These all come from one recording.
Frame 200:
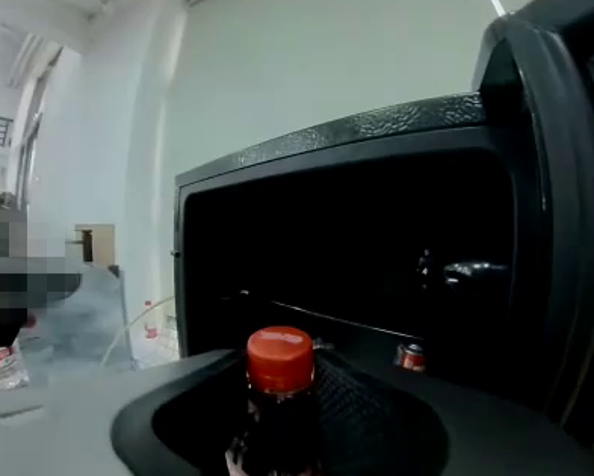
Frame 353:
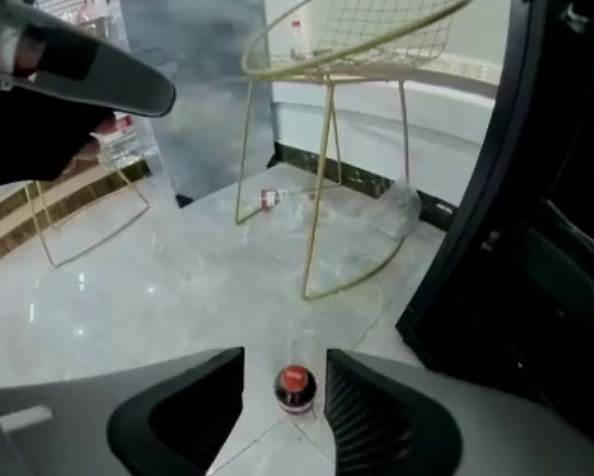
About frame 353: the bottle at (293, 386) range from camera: 0.25 m.
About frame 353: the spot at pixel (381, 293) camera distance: 0.52 m.
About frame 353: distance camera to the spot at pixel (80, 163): 1.01 m.
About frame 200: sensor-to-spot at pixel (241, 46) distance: 0.90 m.
